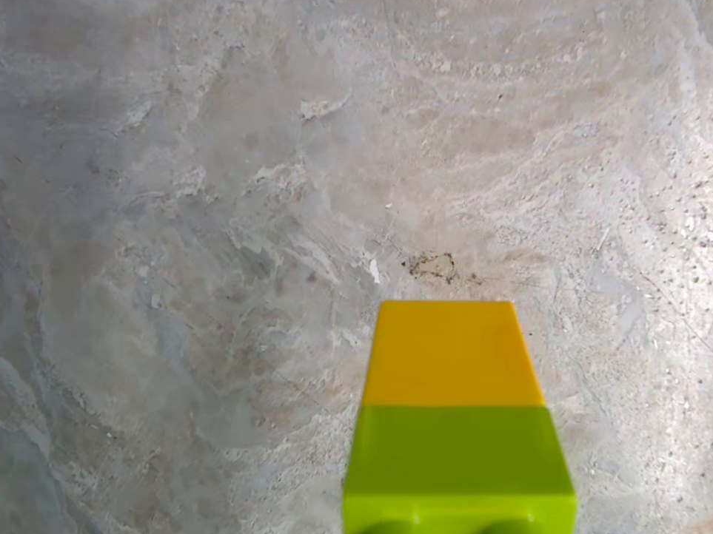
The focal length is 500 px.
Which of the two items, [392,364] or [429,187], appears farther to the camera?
[429,187]

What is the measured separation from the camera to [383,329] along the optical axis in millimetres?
105

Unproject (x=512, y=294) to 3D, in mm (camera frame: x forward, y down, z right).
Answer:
(242, 13, 80)

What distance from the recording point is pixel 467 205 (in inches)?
9.61

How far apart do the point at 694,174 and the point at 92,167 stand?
30.4 centimetres

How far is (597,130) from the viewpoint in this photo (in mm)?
229

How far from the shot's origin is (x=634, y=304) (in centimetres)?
22.8

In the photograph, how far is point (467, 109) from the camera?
24.3cm

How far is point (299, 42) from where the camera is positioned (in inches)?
10.25

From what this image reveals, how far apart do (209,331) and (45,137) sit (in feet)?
0.41

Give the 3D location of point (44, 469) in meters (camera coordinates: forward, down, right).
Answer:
(0.307, 0.105, -0.167)

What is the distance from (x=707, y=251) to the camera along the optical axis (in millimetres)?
219

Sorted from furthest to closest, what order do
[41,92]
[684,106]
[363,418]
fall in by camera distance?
1. [41,92]
2. [684,106]
3. [363,418]

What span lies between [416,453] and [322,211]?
0.654ft

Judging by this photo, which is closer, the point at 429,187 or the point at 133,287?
the point at 429,187

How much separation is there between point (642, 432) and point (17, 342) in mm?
335

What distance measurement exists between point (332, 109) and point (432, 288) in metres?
0.10

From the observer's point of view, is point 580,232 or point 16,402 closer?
point 580,232

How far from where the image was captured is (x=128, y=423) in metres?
0.29

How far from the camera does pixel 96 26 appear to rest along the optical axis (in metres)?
0.28

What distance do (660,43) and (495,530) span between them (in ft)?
0.80

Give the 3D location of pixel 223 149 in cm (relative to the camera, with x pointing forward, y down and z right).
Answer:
(27.3, -5.5, -6.4)

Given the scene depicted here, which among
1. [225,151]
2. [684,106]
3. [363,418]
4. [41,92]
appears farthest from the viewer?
[41,92]
